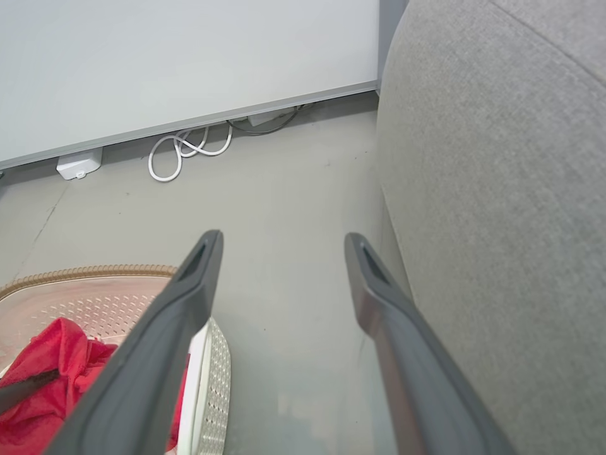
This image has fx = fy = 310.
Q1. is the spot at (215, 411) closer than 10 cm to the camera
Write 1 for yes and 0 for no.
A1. 0

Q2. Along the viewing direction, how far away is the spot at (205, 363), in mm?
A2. Approx. 248 mm.

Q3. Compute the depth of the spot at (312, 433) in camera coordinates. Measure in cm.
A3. Approx. 34 cm.

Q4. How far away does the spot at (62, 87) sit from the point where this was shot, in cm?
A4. Approx. 54 cm.

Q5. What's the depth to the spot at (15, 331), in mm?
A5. Approx. 336 mm.

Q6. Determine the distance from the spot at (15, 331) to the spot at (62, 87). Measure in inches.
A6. Approx. 18 in.

